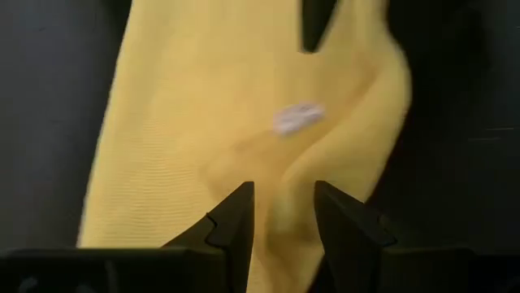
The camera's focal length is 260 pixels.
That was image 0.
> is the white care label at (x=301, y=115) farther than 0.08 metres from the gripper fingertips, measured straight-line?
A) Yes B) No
B
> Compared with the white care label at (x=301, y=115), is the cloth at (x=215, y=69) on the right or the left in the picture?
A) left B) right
A
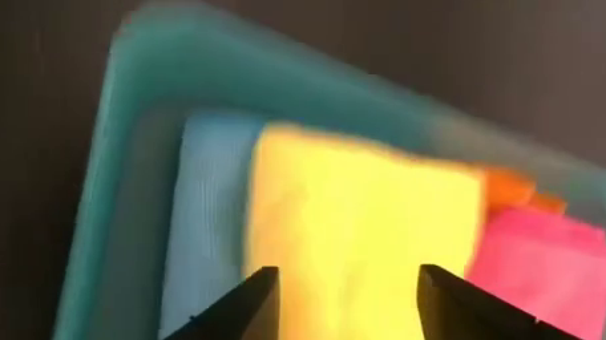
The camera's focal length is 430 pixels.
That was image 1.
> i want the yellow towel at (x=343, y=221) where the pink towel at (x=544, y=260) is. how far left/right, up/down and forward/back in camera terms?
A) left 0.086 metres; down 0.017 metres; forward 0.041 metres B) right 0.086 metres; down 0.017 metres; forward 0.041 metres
B
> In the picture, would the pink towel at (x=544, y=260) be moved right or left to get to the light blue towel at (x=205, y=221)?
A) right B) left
B
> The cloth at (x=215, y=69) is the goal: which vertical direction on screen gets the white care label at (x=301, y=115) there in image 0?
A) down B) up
B
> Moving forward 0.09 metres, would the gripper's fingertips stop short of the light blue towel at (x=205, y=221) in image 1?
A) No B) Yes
A
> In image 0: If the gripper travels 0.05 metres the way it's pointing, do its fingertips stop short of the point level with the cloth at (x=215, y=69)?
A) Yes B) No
A
